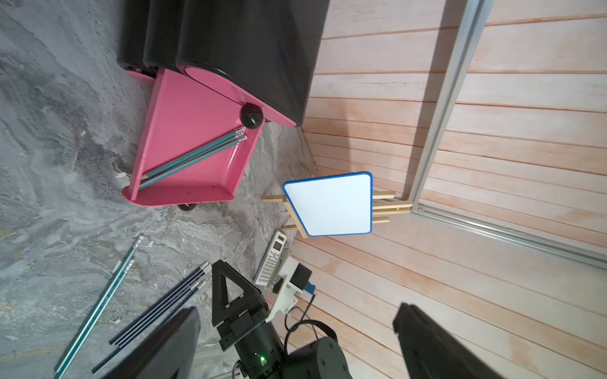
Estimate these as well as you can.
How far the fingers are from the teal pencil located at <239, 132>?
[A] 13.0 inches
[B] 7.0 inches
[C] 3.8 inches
[A]
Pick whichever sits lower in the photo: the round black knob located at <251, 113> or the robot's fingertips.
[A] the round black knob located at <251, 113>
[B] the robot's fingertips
[B]
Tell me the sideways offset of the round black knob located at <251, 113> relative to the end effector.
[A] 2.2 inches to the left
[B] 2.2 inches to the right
[A]
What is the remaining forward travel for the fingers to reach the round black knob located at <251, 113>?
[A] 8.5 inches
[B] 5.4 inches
[A]
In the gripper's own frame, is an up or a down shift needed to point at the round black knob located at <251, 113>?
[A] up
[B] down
[A]
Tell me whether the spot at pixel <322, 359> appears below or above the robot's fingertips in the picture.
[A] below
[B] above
[A]
